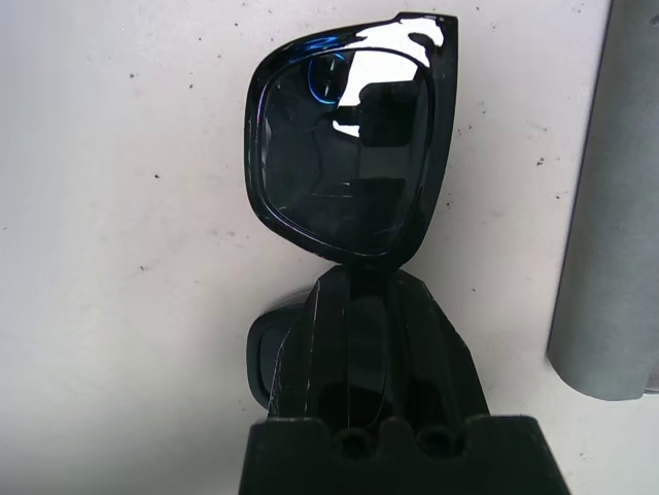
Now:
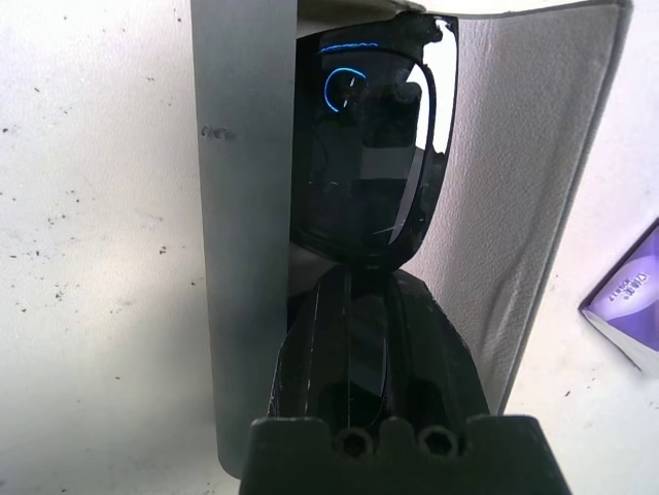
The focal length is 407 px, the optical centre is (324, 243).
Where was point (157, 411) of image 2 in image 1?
[505, 330]
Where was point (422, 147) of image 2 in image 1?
moved
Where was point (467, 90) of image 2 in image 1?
out of view
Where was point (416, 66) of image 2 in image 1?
moved
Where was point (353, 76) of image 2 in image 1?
moved
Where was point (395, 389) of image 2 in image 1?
on the gripper
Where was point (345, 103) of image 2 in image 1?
moved
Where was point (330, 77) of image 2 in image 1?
moved
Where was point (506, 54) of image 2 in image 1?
out of view
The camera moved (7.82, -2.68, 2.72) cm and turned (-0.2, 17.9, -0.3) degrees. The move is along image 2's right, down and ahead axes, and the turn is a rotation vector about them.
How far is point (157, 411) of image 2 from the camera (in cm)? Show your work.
Match in image 1: (505, 330)
Lens distortion: small
Corrected for the turn = (505, 330) rotated by (0.2, -17.9, 0.3) degrees = (367, 322)
Parallax in x = 367 − 157 = 210 px
Pixels from centre = 367 − 324 = 43 px
Depth = (focal length × move right − pixels from centre × move ahead) ÷ parallax = (407 × 7.82 − 43 × 2.72) ÷ 210 = (3182.74 − 116.96) ÷ 210 = 3065.78 ÷ 210 = 14.6 cm
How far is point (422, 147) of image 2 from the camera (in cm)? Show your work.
Match in image 1: it moved, so can't triangulate
Depth ≈ 11.4 cm
